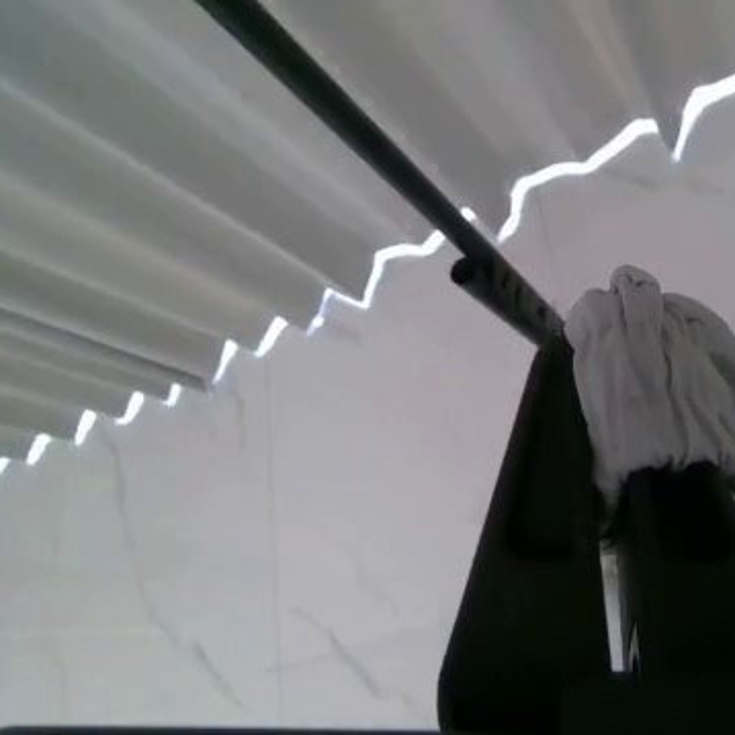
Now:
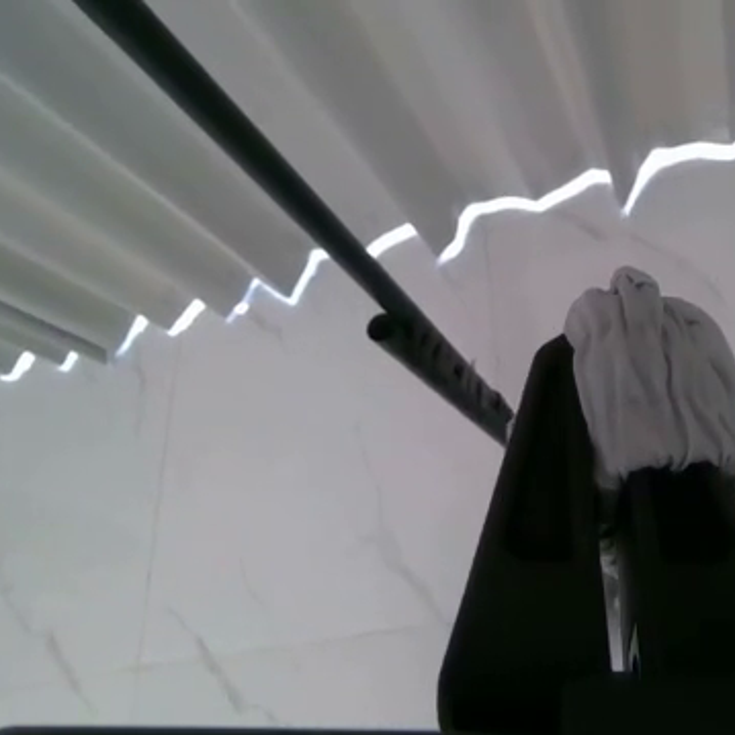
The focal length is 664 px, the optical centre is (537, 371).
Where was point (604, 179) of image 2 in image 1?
[650, 127]
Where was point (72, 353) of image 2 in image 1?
[175, 386]
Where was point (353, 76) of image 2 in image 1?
[390, 69]
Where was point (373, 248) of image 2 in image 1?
[435, 236]
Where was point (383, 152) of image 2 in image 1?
[429, 140]
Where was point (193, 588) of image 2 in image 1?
[316, 586]
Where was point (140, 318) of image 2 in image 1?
[228, 342]
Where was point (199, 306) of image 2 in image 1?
[280, 322]
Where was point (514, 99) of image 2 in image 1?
[548, 62]
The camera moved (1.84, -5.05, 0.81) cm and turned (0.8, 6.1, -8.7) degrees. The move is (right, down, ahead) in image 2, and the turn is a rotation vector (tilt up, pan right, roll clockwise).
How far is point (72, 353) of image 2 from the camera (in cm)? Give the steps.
Same point in image 1: (175, 386)
Lens distortion: too large to triangulate
Depth ≈ 168.2 cm
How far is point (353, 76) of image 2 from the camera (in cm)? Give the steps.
Same point in image 1: (390, 69)
Lens distortion: small
Corrected for the turn = (390, 69) rotated by (-0.8, -6.1, 8.7) degrees = (364, 48)
Shift in y = 48 − 76 = -28 px
Pixels from centre = 48 − 371 = -323 px
Depth = (focal length × move down − pixels from centre × move ahead) / shift = (664 × (-5.05) − (-323) × 0.81) / (-28) = (-3353.2 − (-261.63)) / (-28) = -3091.57 / (-28) = 110.4 cm
